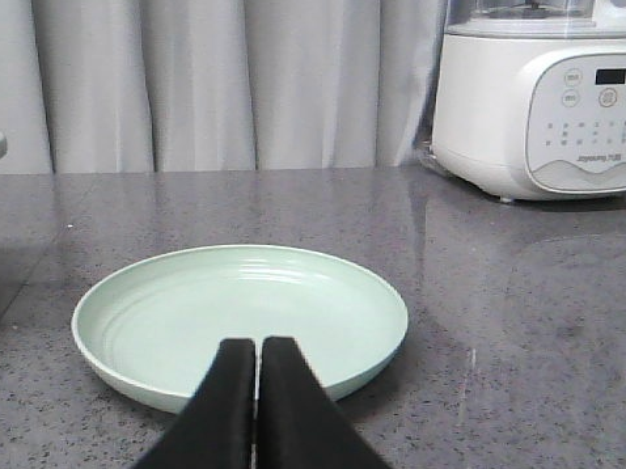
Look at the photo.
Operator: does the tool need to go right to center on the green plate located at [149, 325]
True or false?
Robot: False
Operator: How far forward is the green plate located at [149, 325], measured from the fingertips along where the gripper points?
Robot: Around 26.1 centimeters
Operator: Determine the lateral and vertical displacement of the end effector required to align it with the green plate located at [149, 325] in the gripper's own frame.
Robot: 6.6 centimeters left / 13.7 centimeters down
